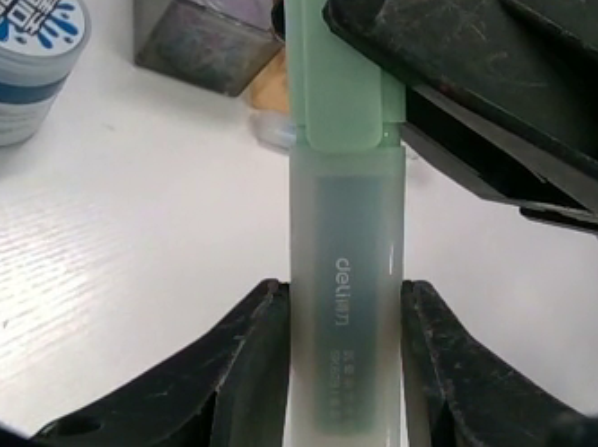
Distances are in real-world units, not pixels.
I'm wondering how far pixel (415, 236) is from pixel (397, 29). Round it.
40 centimetres.
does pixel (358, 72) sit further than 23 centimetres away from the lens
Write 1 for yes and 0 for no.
0
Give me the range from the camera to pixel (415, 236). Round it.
51 centimetres.
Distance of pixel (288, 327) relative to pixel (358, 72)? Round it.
5 centimetres.
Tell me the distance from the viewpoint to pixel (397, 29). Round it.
12 centimetres.
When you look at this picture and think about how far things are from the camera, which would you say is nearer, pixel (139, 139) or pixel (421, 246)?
Pixel (139, 139).
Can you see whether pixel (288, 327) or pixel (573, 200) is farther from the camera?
Pixel (573, 200).
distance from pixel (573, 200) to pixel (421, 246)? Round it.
35 centimetres.
